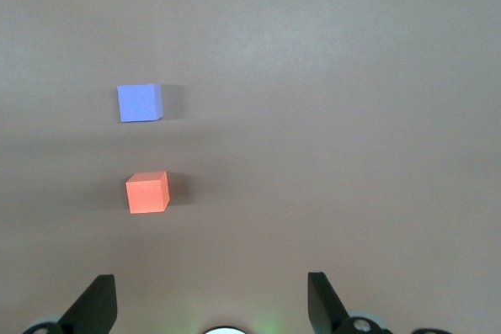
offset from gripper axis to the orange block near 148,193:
Left 5.5 in, down 1.9 in
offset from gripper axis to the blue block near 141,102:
Left 5.6 in, up 4.4 in
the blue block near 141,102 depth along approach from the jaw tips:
15.9 in
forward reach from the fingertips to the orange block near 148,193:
16.7 in
